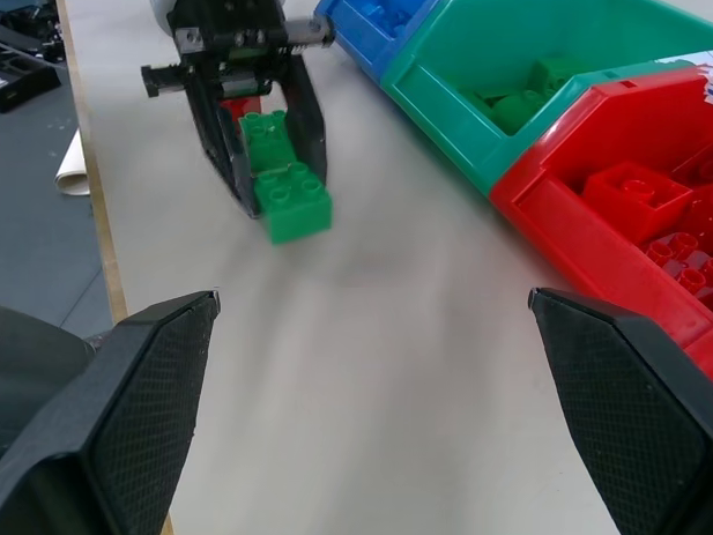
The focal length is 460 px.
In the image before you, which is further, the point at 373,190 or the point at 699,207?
the point at 373,190

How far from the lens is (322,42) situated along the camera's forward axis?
0.23 meters

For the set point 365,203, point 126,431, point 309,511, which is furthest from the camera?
point 365,203

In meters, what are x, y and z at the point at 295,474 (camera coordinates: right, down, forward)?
(-0.021, 0.069, 0.152)

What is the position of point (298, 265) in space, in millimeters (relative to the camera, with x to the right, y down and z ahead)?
(-27, -1, 215)

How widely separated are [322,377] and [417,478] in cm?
5.1

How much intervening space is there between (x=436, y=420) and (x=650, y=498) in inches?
4.17

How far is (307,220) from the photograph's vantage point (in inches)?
8.70

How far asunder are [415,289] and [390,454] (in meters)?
0.08

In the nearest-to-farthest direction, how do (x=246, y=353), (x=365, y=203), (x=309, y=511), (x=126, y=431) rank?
(x=126, y=431), (x=309, y=511), (x=246, y=353), (x=365, y=203)

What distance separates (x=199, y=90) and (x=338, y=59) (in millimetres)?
184

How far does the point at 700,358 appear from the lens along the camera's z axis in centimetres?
15.6

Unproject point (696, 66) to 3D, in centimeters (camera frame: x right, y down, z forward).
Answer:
(16.5, -9.8, 22.0)

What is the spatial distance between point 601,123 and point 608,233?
0.06 m

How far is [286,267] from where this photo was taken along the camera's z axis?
0.701 ft

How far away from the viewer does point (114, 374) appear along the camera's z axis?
0.06 m

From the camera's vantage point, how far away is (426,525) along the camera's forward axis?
14.4 centimetres

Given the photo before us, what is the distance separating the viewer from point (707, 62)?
0.23m

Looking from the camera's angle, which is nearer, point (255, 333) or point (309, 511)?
point (309, 511)

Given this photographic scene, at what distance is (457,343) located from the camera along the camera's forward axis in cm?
19.0

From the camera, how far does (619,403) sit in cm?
7.1

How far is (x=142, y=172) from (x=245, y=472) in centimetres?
18.1

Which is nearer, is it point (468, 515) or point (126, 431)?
point (126, 431)
